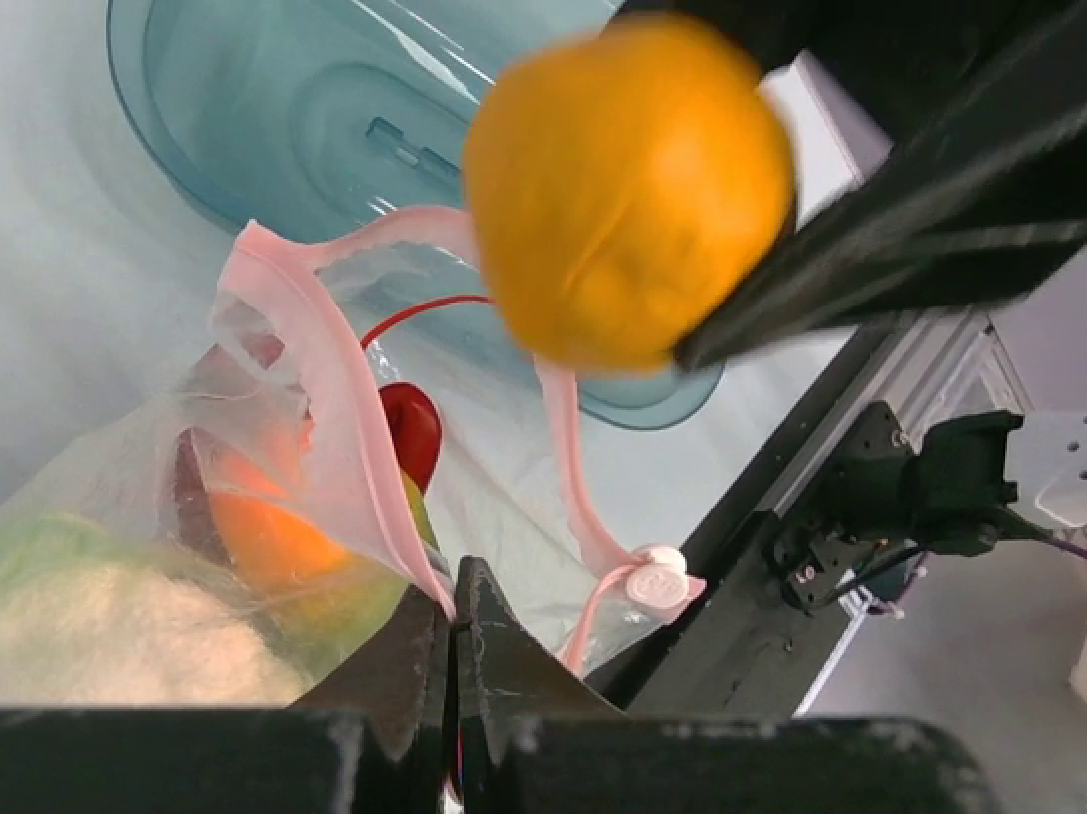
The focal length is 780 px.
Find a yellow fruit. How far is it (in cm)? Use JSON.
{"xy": [630, 178], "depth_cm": 12.8}
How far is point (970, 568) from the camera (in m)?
0.714
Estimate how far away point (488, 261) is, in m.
0.149
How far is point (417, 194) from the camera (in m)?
0.454
